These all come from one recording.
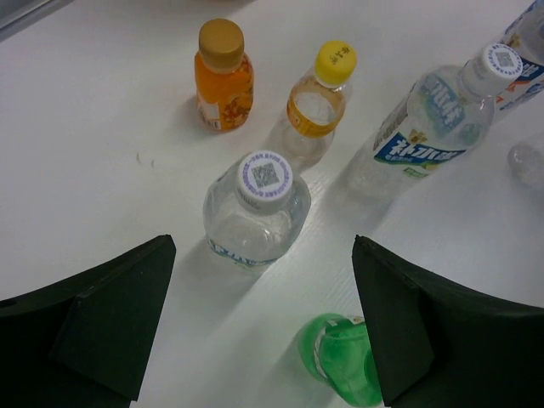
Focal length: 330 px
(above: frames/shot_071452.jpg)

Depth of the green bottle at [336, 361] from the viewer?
About 0.228 meters

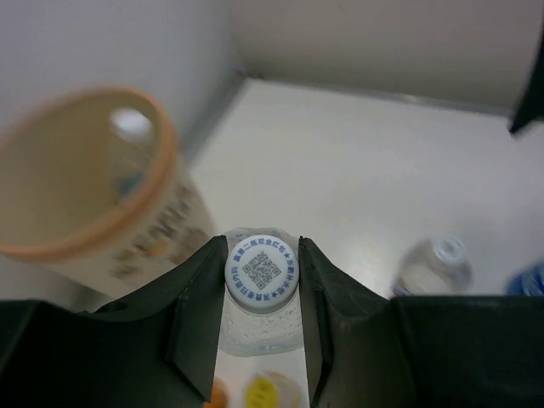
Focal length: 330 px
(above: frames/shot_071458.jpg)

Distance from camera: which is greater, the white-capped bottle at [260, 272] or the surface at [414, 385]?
The white-capped bottle at [260, 272]

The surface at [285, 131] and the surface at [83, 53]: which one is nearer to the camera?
The surface at [83, 53]

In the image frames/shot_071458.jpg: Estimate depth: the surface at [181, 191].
About 0.416 meters

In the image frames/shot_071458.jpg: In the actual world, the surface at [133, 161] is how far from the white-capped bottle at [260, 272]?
About 0.429 meters

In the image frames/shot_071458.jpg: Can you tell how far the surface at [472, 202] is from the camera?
About 0.548 meters

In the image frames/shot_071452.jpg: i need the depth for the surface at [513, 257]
About 0.397 meters

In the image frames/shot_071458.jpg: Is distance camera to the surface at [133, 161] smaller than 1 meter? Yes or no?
Yes

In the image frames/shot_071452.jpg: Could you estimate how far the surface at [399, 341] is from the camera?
About 0.097 meters

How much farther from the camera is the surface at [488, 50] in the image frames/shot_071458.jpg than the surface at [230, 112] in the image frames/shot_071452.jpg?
0.269 meters

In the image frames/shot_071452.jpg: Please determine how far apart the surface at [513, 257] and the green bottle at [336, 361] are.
About 0.301 meters

